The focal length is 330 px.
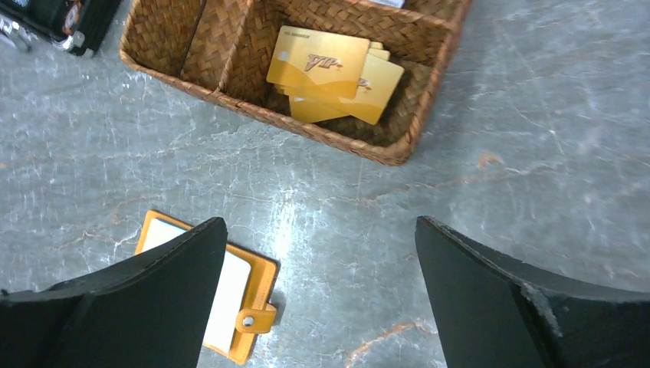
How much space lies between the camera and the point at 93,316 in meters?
0.06

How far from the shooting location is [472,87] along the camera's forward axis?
0.926ft

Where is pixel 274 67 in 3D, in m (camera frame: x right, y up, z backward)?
(-0.045, 0.108, -0.303)

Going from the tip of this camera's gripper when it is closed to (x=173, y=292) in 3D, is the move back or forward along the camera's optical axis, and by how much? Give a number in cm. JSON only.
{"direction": "back", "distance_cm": 5.2}

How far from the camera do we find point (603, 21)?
0.855 ft

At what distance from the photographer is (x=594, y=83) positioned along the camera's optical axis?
260 millimetres

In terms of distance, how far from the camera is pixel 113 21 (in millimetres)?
381

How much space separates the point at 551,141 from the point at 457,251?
223 mm

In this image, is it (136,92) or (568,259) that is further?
(136,92)

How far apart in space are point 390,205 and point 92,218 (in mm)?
336

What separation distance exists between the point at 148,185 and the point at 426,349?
1.056 feet

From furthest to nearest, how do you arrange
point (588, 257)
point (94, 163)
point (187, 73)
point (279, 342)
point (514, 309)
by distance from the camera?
point (94, 163)
point (187, 73)
point (279, 342)
point (588, 257)
point (514, 309)

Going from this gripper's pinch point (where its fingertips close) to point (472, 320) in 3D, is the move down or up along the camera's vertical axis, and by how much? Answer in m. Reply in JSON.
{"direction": "down", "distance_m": 0.021}

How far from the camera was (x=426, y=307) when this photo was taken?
0.930 ft

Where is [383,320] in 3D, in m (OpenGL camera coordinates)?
(0.053, -0.120, -0.292)

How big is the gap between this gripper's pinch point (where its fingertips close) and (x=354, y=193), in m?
0.16

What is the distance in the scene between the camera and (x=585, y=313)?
53 mm

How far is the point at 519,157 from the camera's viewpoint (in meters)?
0.27

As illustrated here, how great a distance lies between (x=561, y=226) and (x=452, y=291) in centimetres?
21.2

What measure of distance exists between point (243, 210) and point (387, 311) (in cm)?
16.6

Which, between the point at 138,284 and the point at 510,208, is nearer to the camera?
the point at 138,284

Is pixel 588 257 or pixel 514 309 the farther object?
pixel 588 257

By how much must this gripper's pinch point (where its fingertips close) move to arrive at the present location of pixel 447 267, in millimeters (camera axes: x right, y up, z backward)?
(43, -11, 37)

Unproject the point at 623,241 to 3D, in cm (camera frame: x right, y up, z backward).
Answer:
(22.9, -4.3, -25.1)

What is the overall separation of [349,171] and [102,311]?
25.2cm

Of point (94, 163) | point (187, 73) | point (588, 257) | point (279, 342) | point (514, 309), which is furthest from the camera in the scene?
point (94, 163)

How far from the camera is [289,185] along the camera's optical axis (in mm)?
319
